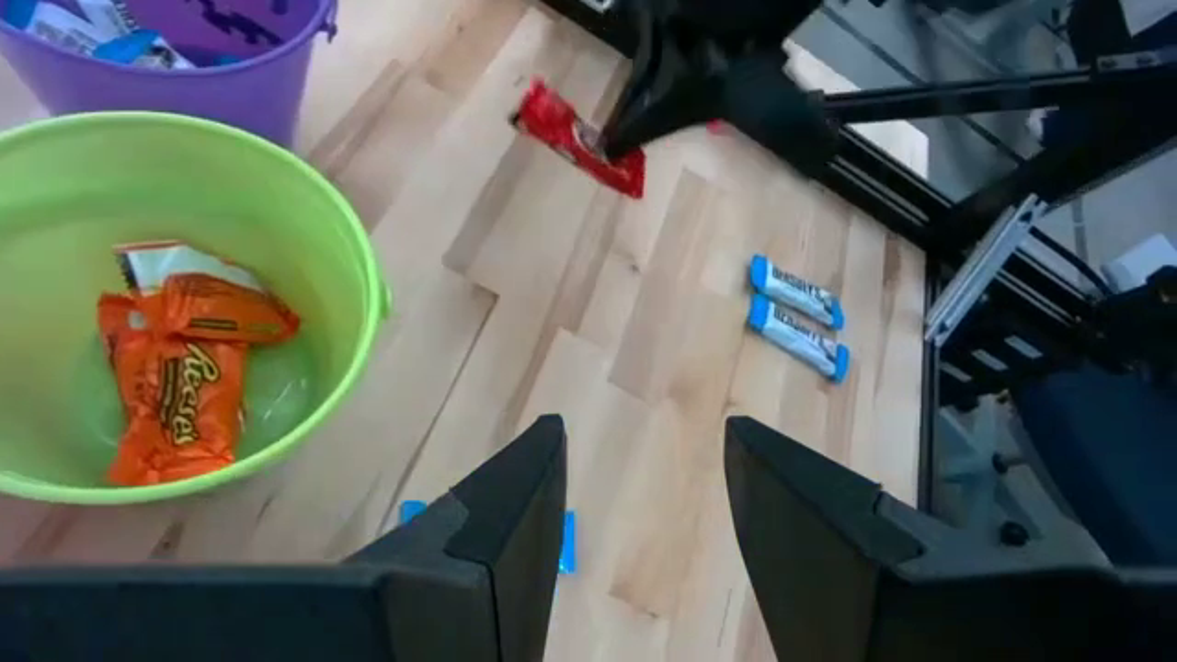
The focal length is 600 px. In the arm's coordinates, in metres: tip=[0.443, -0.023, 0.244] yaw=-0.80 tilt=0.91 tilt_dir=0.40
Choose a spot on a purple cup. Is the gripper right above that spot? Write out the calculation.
Purple cup: at (251, 34)
Spot straight below the gripper: (417, 571)
Gap right in the image ~ -0.145 m
Gap up in the image ~ 0.291 m
Image right, in the arm's axes = (cos(yaw), sin(yaw)) = (cos(-0.80), sin(-0.80)) = (0.697, -0.717)
Image up, in the arm's axes = (-sin(yaw), cos(yaw)) = (0.717, 0.697)
Move = gap right * image right + gap up * image up = -0.145 * (0.697, -0.717) + 0.291 * (0.717, 0.697) = (0.108, 0.307) m
Target = tip + move = (0.443, -0.023) + (0.108, 0.307) = (0.551, 0.284) m
Distance to move = sqrt(0.108**2 + 0.307**2) = 0.325 m
Lined up (within 0.02 m)? 0.325 >= 0.02, so no
